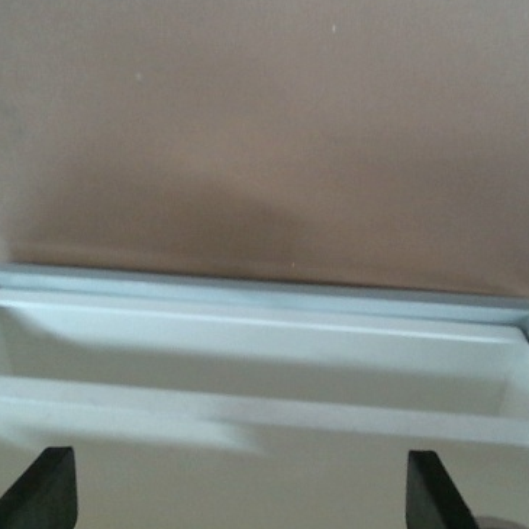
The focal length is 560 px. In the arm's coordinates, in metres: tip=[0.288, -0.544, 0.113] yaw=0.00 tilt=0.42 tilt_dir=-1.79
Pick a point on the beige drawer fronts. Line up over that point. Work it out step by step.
Beige drawer fronts: pixel (231, 422)
Going straight down, the gripper lands at: (257, 397)
Offset right in the image ≈ -0.009 m
Offset up in the image ≈ -0.005 m
Image right, in the arm's axes = (cos(yaw), sin(yaw)) = (cos(0.00), sin(0.00)) = (1.000, 0.000)
Image up, in the arm's axes = (-sin(yaw), cos(yaw)) = (0.000, 1.000)
Move = offset right × image right + offset up × image up = -0.009 × (1.000, 0.000) + (-0.005) × (0.000, 1.000) = (-0.009, -0.005) m
Goal = tip + move = (0.288, -0.544) + (-0.009, -0.005) = (0.279, -0.549) m
Distance to move = √((-0.009)² + (-0.005)²) = 0.010 m
Lined up before the move (within 0.02 m)? 0.010 < 0.02, so yes
